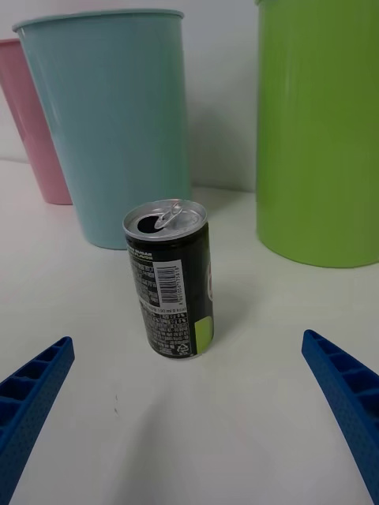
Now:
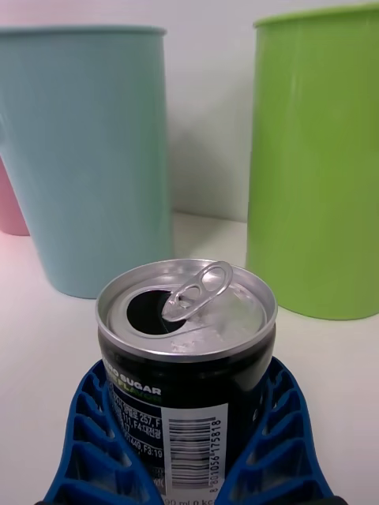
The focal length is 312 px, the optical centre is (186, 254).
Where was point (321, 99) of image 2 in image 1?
[307, 63]
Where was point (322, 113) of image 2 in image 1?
[309, 75]
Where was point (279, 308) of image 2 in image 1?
[281, 258]
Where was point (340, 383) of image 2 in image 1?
[325, 311]
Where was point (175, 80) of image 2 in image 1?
[197, 62]
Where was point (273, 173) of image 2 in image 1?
[272, 133]
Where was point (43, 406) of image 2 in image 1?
[78, 319]
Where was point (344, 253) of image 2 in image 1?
[334, 202]
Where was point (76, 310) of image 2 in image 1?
[106, 257]
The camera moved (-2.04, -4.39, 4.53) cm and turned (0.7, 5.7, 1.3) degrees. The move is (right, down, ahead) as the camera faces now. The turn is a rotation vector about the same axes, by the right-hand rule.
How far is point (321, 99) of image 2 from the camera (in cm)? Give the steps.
Same point in image 1: (307, 63)
Lens distortion: too large to triangulate
Estimated depth ≈ 18.8 cm
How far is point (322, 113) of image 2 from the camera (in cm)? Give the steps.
Same point in image 1: (309, 75)
Lens distortion: too large to triangulate
Estimated depth ≈ 19.2 cm
